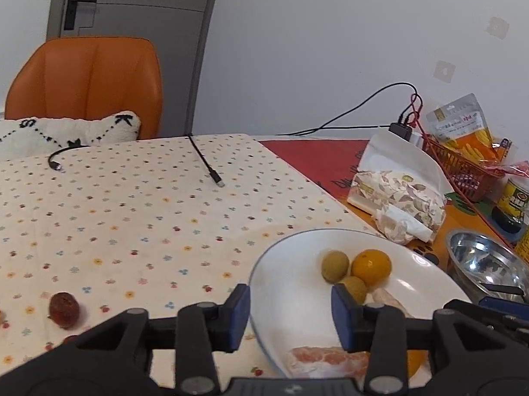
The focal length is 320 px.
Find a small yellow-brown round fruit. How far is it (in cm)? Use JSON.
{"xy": [335, 264], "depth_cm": 28.2}
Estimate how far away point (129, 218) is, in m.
0.308
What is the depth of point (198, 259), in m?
0.286
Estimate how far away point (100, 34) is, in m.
1.160
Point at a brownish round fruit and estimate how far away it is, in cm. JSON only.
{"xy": [63, 307], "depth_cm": 17.6}
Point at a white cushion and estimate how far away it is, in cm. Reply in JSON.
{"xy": [97, 132], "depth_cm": 66.1}
